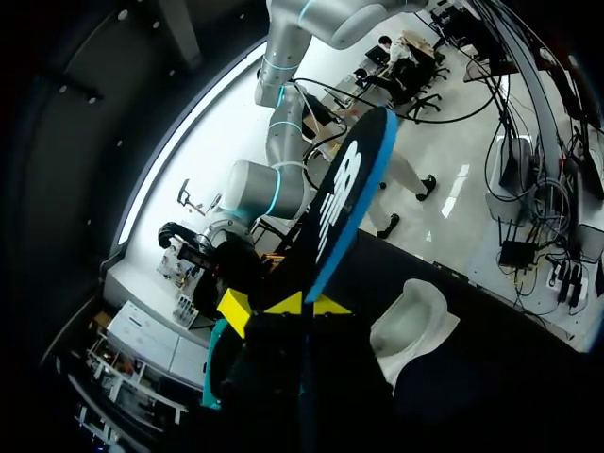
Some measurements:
Q1. Would you say the surface at (163,253) is behind the surface at (385,367), depth-wise, from the camera's view? True or false?
A1. true

Q2. Would you say the surface at (153,289) is behind the surface at (203,109), depth-wise, from the camera's view? True or false?
A2. true

Q3. Would you say the surface at (360,255) is behind the surface at (224,156), depth-wise, from the camera's view? True or false?
A3. false

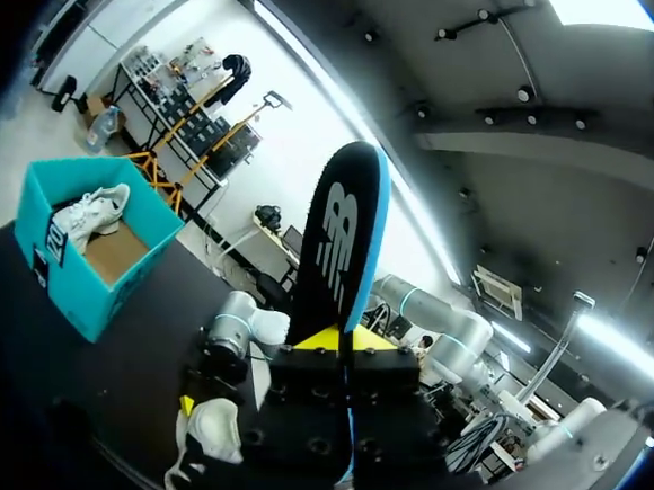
Q4. Would you say the surface at (433,220) is behind the surface at (408,362), depth-wise, from the camera's view? True or false?
A4. true

Q5. Would you say the surface at (449,266) is behind the surface at (345,44), depth-wise, from the camera's view? True or false?
A5. true

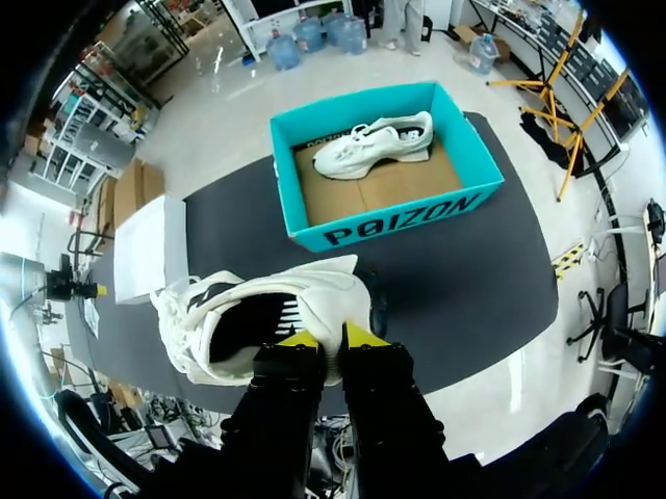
Q6. Would you say the surface at (237,112) is behind the surface at (486,242), depth-wise, from the camera's view? True or false?
A6. true

Q7. Would you say the surface at (420,104) is behind the surface at (195,126), depth-wise, from the camera's view? True or false?
A7. false

